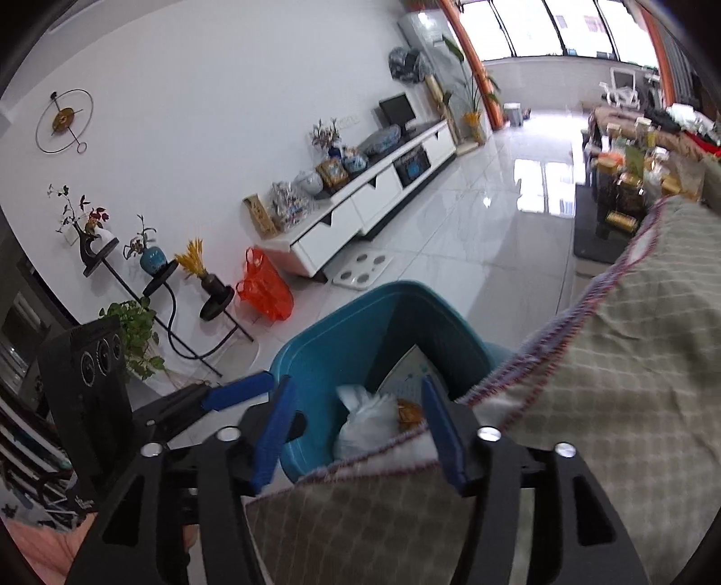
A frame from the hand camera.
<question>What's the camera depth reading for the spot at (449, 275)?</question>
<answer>1.174 m.</answer>
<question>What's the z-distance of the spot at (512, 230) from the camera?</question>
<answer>1.201 m.</answer>
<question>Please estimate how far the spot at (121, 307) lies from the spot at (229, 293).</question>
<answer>0.545 m.</answer>
